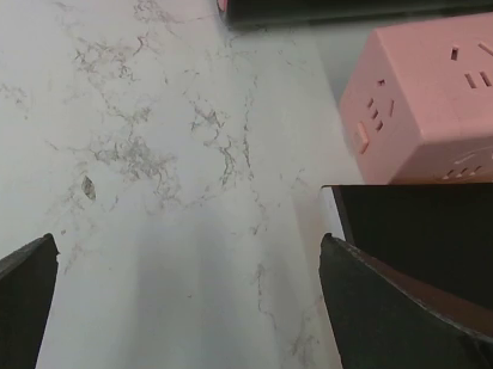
For alignment with the pink cube-shaped power socket at x=452, y=100, would you move the gripper left or right?

right

How far should the end effector advance along its axis to be level with the pink cube-shaped power socket at x=452, y=100 in centimeters? Round it.

6 centimeters

